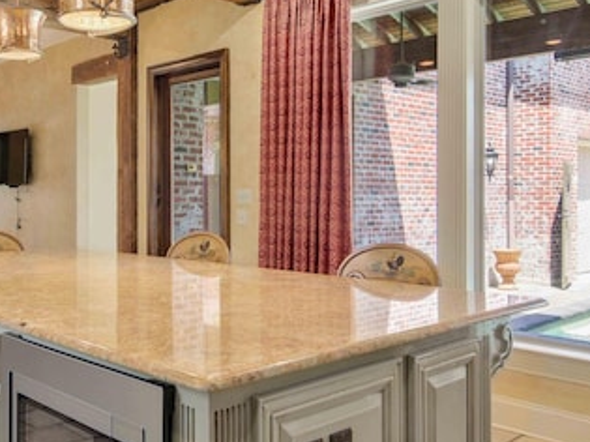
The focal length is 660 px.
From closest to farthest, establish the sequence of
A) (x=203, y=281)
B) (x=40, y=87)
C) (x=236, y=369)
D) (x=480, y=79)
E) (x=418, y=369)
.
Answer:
(x=236, y=369), (x=418, y=369), (x=203, y=281), (x=480, y=79), (x=40, y=87)

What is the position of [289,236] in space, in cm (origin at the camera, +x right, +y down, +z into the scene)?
(-5, 9, 402)

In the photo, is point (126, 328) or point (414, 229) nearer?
point (126, 328)

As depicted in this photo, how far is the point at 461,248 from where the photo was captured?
3.55 metres

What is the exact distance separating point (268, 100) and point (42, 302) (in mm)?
2676

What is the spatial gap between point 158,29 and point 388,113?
81.3 inches

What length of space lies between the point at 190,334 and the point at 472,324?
75 centimetres

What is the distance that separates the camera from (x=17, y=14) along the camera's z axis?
2.56 meters

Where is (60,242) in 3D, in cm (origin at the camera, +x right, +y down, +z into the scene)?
(-231, 21, 629)

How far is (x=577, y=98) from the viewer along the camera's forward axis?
3.63 meters

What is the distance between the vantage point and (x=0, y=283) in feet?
6.54

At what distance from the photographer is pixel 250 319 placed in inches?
60.0

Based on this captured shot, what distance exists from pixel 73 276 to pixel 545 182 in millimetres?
2627

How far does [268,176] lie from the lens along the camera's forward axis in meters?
4.14

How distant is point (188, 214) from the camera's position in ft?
17.0

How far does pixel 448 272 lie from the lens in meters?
3.59

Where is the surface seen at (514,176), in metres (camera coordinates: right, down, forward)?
(1.15, -0.24, 3.76)

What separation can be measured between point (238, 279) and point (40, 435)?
93cm

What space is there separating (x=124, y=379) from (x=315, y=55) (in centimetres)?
297

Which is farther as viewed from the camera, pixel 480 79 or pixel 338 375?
pixel 480 79

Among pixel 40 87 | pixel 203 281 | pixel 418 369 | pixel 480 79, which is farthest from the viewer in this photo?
pixel 40 87

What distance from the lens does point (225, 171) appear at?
4573mm

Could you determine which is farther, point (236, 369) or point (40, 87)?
point (40, 87)
